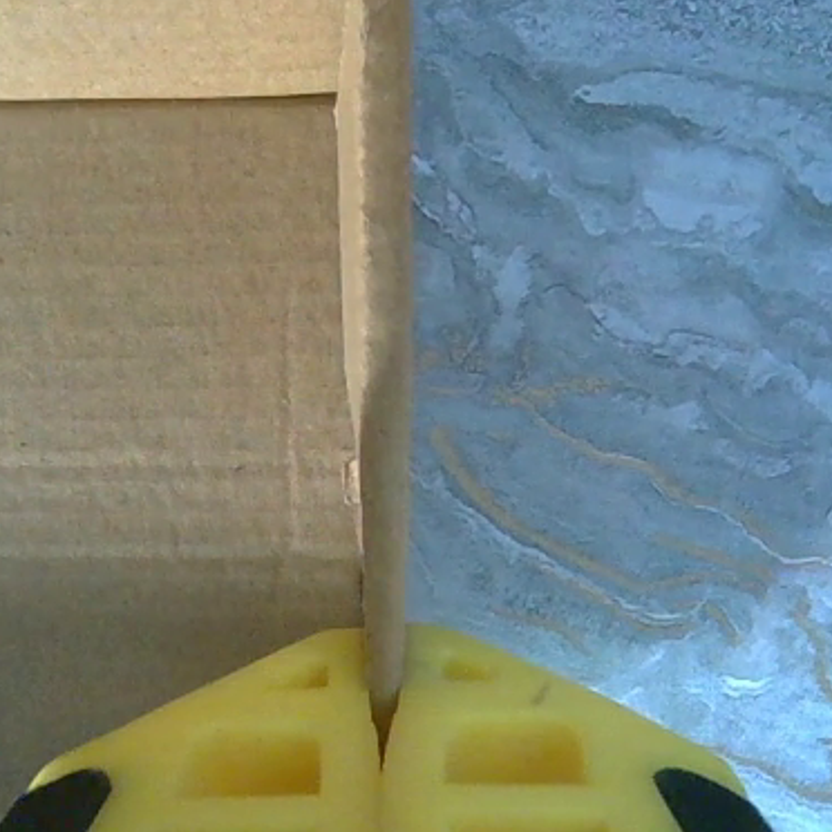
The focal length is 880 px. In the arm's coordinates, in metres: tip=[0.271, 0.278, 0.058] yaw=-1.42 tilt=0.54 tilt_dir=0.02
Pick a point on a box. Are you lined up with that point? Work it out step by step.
Box: at (34, 320)
Spot straight below the gripper: (367, 627)
Gap right in the image: about -0.043 m
Gap up in the image: about 0.042 m
Image right, in the arm's axes = (cos(yaw), sin(yaw)) = (cos(-1.42), sin(-1.42)) = (0.150, -0.989)
Image up, in the arm's axes = (-sin(yaw), cos(yaw)) = (0.989, 0.150)
Move = gap right * image right + gap up * image up = -0.043 * (0.150, -0.989) + 0.042 * (0.989, 0.150) = (0.035, 0.049) m
Goal = tip + move = (0.271, 0.278) + (0.035, 0.049) = (0.306, 0.327) m
Distance to move = sqrt(0.035^2 + 0.049^2) = 0.060 m
Lined up (within 0.02 m)? 0.060 >= 0.02, so no
